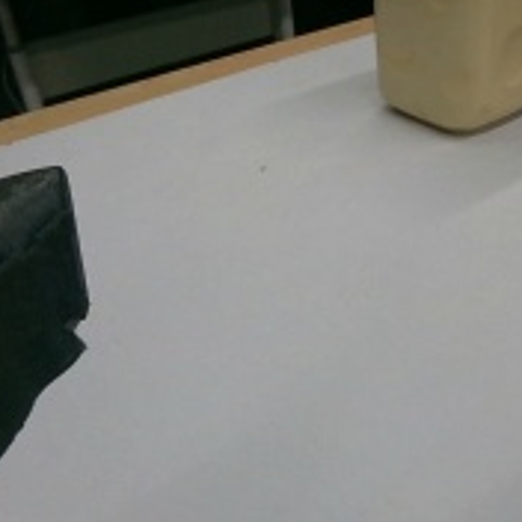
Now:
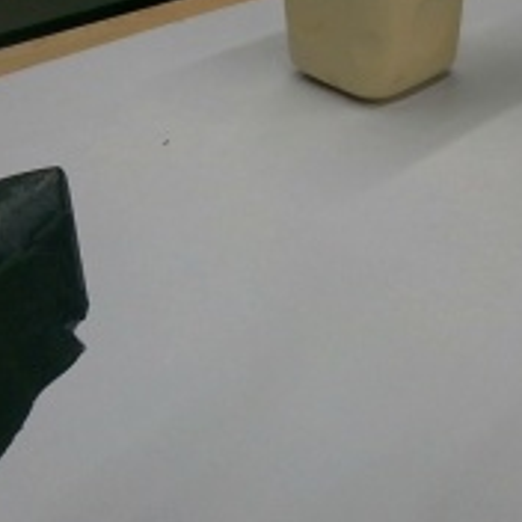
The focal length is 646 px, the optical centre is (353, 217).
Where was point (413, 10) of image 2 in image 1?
[499, 45]
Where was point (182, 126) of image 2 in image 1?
[276, 155]
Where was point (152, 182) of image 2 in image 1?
[249, 205]
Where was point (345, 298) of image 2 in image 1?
[432, 314]
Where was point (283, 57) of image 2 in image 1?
[373, 93]
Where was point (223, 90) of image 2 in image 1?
[315, 123]
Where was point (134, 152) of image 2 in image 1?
[233, 178]
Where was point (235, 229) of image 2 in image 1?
[326, 248]
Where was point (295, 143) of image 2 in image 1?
[383, 172]
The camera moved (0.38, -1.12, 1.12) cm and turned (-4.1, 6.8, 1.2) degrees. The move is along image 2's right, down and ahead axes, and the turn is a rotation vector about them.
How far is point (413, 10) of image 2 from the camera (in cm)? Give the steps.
Match in image 1: (499, 45)
Lens distortion: small
With the camera's turn undone = (499, 45) rotated by (4.1, -6.8, -1.2) degrees = (418, -4)
Shift in y = -4 - 10 = -14 px
Pixels from centre = -4 - 217 = -221 px
Depth = (focal length × move down - pixels from centre × move ahead) / shift = (646 × (-1.12) - (-221) × 1.12) / (-14) = (-723.52 - (-247.52)) / (-14) = -476 / (-14) = 34.0 cm
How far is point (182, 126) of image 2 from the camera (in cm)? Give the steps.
Match in image 1: (276, 155)
Lens distortion: small
With the camera's turn undone = (276, 155) rotated by (4.1, -6.8, -1.2) degrees = (194, 109)
Shift in y = 109 - 126 = -17 px
Pixels from centre = 109 - 217 = -108 px
Depth = (focal length × move down - pixels from centre × move ahead) / shift = (646 × (-1.12) - (-108) × 1.12) / (-17) = (-723.52 - (-120.96)) / (-17) = -602.56 / (-17) = 35.4 cm
